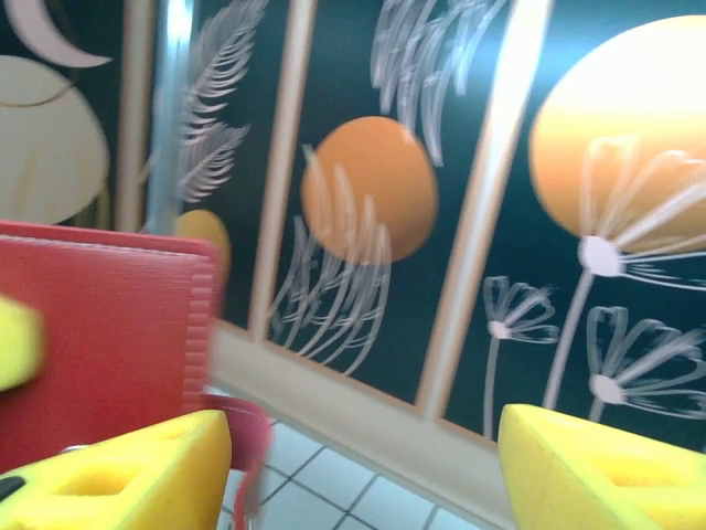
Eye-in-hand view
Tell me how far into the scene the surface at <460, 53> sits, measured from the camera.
Seen from the camera, the surface at <460, 53> lies at a depth of 58.2cm.
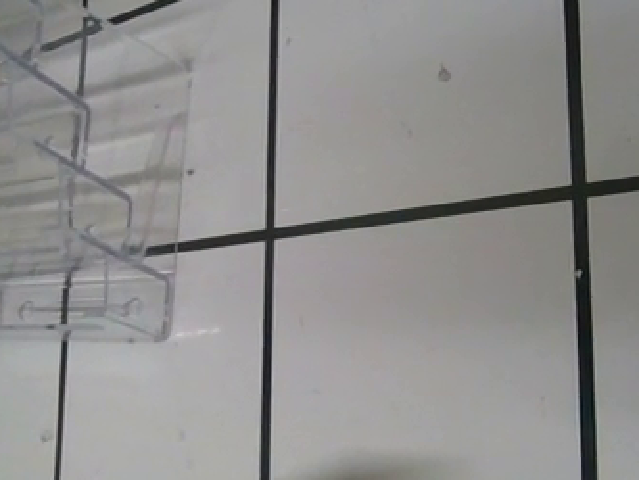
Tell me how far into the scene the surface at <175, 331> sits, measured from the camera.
Seen from the camera, the surface at <175, 331> lies at a depth of 26.8cm.
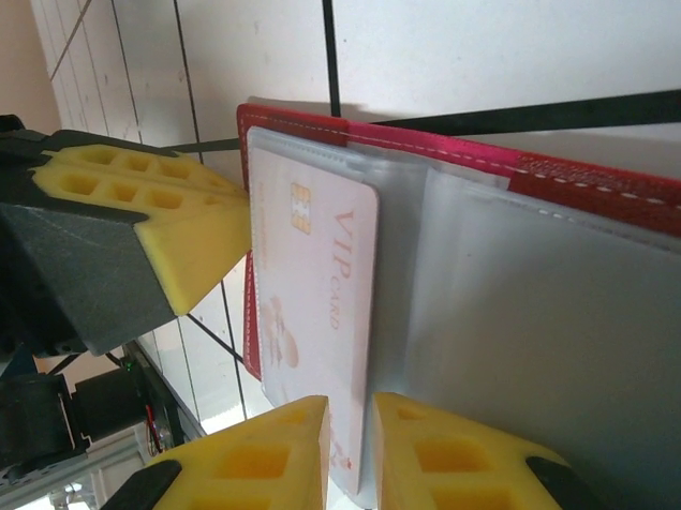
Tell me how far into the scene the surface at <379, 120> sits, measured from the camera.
Seen from the camera, the surface at <379, 120> lies at a depth of 9.3cm.
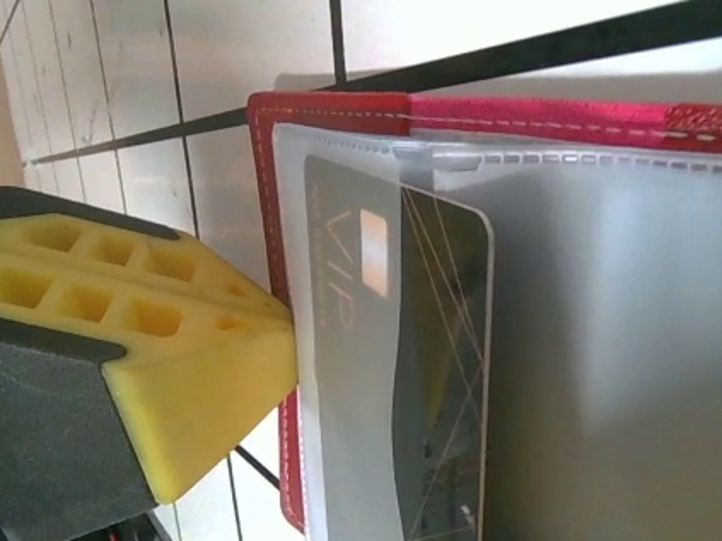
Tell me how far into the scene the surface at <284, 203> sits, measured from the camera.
Seen from the camera, the surface at <284, 203> lies at a depth of 13.3cm.
